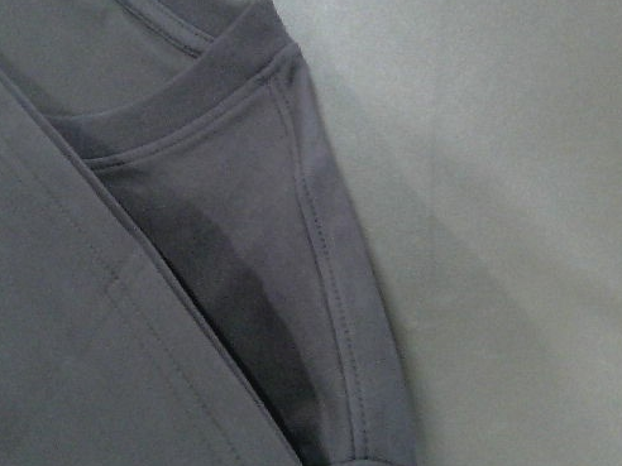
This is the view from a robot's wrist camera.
| distance camera to the point at (470, 376) | 7.6 in. |
| lens-to-point at (211, 47) distance | 8.4 in. |
| the point at (492, 294) distance from lens | 7.6 in. |
| the point at (330, 245) distance from lens | 7.8 in. |
| the point at (221, 248) camera range | 8.3 in. |
| d(the point at (470, 376), the point at (330, 245)) | 2.5 in. |
| measured depth of the point at (463, 159) | 7.7 in. |
| the point at (434, 308) z-depth | 7.7 in. |
